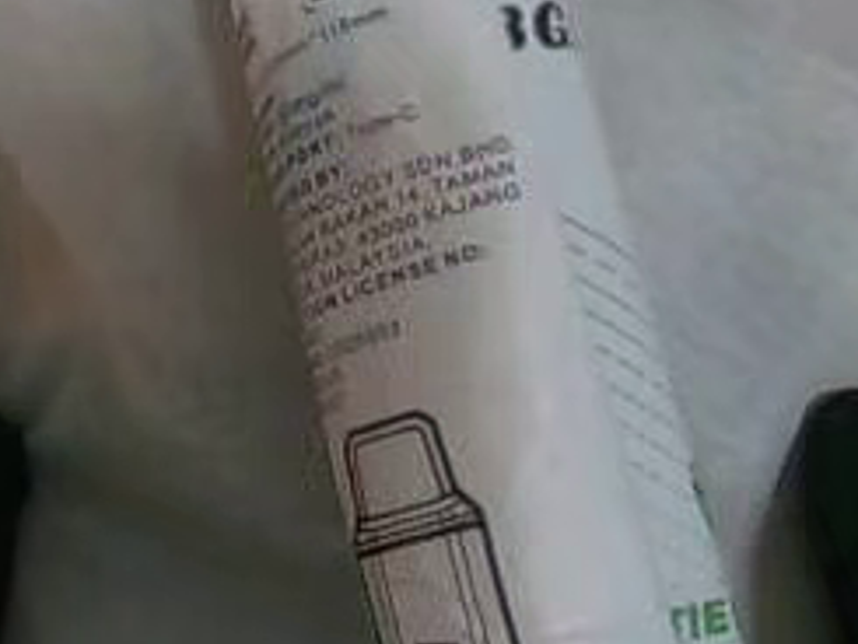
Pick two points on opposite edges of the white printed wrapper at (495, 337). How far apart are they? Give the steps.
True span ≈ 2.0 cm
Edge pixels: (316, 382), (642, 302)
Span in pixels = √((642 − 316)² + (382 − 302)²) = 336 px
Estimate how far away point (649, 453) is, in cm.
7.9
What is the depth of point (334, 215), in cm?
8.4
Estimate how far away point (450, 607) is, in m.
0.076
